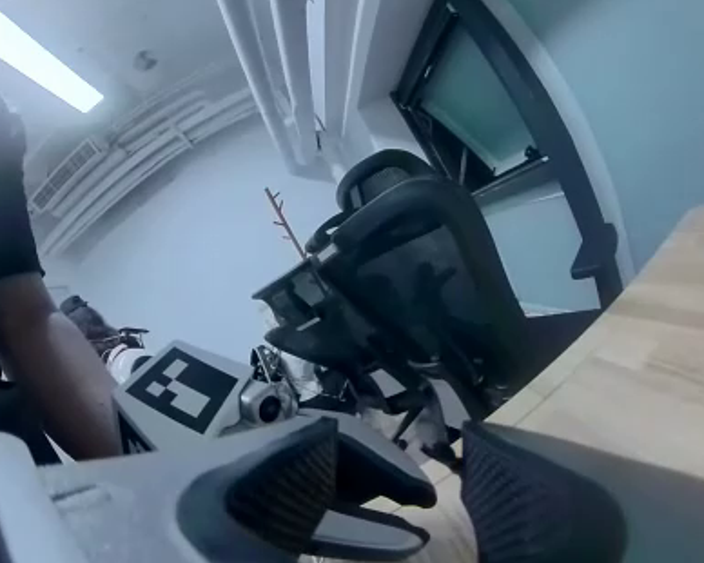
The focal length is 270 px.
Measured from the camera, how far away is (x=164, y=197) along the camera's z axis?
262.8 centimetres

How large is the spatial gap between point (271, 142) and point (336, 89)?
1.16 meters

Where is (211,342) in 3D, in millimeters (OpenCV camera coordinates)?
(-1444, 609, 2686)

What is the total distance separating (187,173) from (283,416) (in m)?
3.21

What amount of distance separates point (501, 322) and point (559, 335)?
0.47 metres

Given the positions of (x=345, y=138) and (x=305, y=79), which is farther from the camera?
(x=345, y=138)

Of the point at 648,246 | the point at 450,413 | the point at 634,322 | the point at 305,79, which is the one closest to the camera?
the point at 634,322

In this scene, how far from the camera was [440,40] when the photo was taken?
41.47 inches

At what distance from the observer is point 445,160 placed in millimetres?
1715

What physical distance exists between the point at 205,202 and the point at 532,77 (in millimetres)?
2867

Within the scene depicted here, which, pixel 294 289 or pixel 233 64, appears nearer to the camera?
pixel 294 289

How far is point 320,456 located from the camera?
0.286ft

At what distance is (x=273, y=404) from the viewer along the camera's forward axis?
171mm

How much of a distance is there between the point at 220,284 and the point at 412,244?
2.63 meters

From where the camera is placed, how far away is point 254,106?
2.52 meters

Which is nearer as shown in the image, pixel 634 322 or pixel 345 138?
pixel 634 322

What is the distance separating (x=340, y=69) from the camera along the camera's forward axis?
155.0 centimetres

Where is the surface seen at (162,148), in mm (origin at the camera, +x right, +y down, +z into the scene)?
(-1907, -1297, 2364)

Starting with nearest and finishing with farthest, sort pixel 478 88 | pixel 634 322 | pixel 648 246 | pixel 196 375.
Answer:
pixel 196 375 < pixel 634 322 < pixel 648 246 < pixel 478 88

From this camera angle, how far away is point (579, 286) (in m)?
1.15

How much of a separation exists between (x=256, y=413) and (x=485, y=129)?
182.3 centimetres

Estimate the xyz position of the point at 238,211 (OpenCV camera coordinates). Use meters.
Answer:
(-1.142, -0.692, 2.672)

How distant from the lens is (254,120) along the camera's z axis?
2.64 m
